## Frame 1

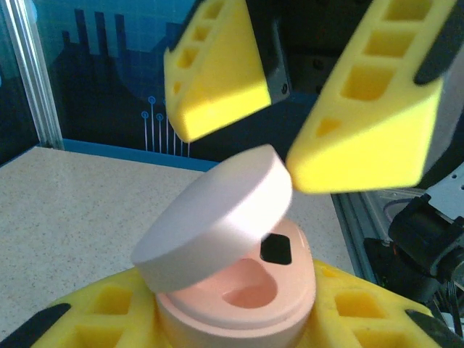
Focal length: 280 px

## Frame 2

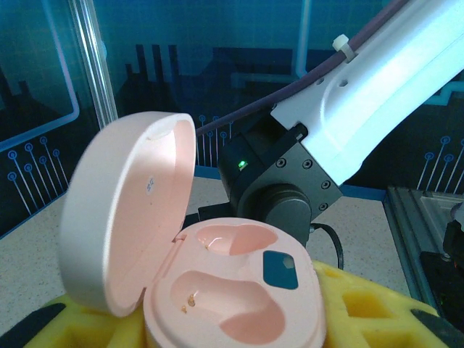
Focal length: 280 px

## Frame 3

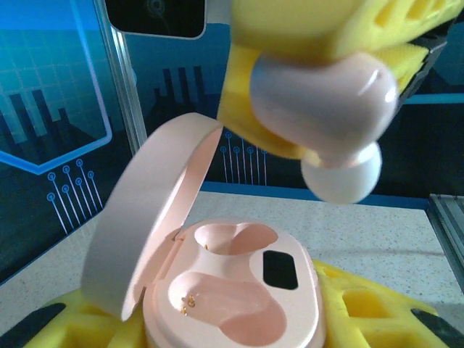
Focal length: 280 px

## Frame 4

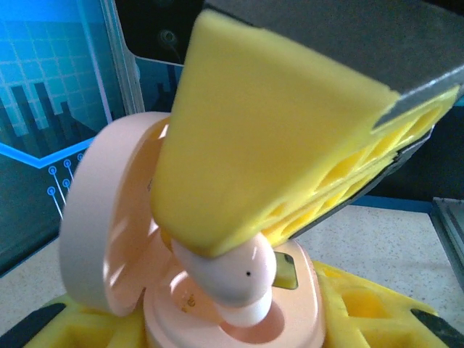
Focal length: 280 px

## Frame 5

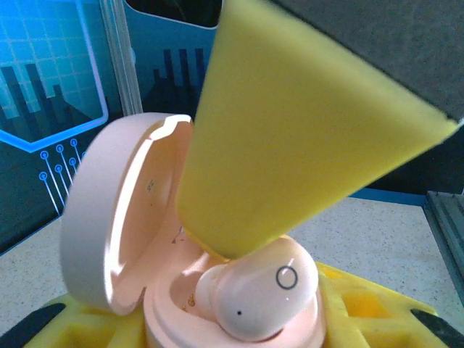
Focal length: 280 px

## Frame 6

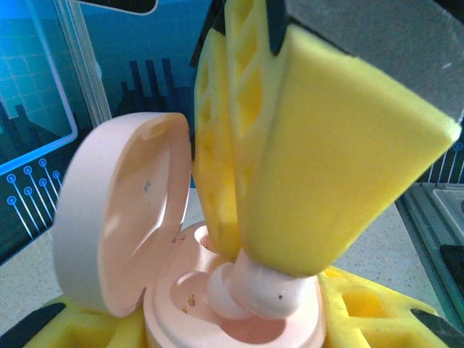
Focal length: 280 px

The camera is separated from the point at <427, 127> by 4.3 centimetres.
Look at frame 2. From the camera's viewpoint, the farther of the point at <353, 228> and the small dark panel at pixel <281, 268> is the point at <353, 228>.
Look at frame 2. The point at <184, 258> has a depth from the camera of 6.8 centimetres.
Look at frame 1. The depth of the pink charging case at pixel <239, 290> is 6.3 centimetres.
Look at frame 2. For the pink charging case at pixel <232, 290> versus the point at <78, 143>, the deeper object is the point at <78, 143>.
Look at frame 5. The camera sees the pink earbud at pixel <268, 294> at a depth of 6.0 centimetres.
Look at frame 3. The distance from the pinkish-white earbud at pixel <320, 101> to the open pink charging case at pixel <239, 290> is 4.5 centimetres.
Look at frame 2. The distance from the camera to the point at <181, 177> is 9.2 centimetres.
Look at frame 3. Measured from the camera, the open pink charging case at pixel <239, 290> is 6.2 centimetres away.
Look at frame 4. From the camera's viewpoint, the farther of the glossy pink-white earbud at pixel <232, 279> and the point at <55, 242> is the point at <55, 242>.
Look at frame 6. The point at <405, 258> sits 42.6 centimetres from the camera.
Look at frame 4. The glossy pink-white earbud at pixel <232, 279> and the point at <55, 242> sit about 63.7 centimetres from each other.
